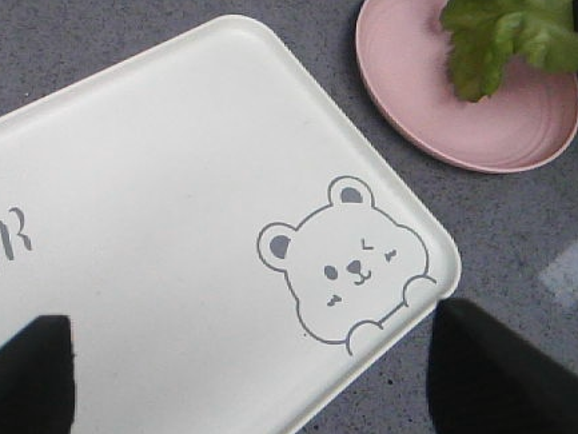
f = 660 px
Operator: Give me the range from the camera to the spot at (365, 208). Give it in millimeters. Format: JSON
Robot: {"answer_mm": 477}
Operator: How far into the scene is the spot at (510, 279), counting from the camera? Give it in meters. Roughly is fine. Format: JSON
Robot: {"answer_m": 0.49}
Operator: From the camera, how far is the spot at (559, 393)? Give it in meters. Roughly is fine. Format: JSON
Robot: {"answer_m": 0.09}
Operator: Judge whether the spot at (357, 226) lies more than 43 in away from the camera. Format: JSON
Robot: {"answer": false}
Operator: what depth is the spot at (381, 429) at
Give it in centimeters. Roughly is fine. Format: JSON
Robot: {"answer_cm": 42}
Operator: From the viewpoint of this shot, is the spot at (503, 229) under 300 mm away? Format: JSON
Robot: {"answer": false}
